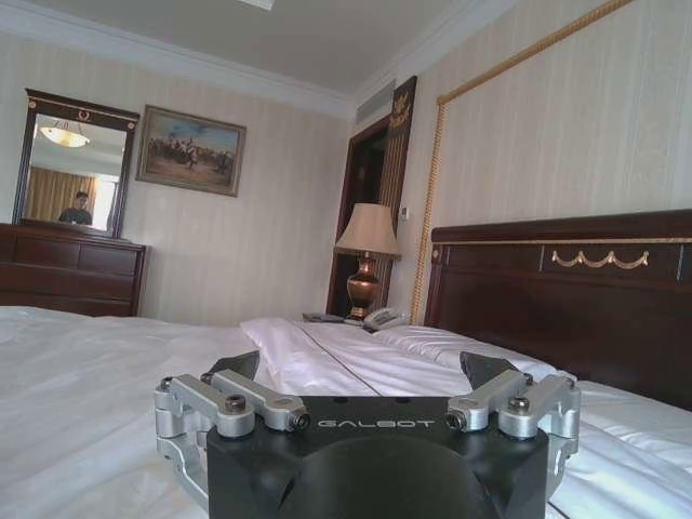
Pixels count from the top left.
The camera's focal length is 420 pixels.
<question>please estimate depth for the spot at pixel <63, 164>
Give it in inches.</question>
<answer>122.4 in</answer>
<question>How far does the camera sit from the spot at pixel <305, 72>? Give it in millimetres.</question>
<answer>3526 mm</answer>
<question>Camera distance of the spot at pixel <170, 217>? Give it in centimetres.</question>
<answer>340.8 cm</answer>
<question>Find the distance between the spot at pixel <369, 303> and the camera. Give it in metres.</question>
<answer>2.602 m</answer>
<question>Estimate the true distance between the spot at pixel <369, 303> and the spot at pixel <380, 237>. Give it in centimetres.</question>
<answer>41.0 cm</answer>
